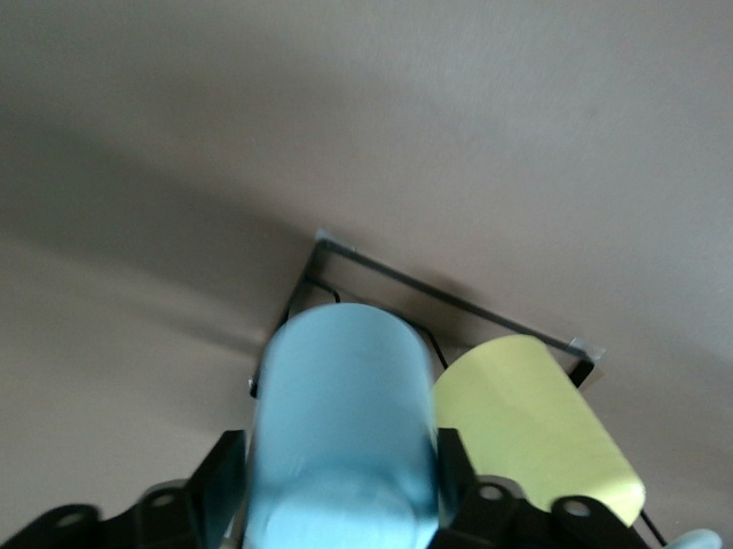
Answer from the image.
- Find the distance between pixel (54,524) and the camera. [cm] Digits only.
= 9.9
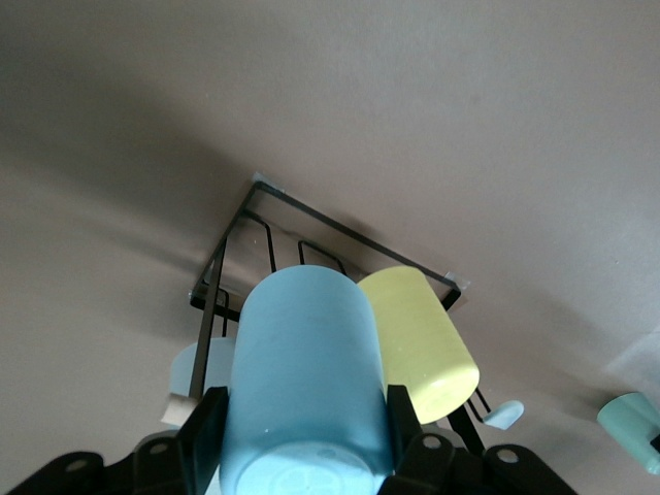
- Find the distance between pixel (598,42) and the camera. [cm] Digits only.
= 30.5
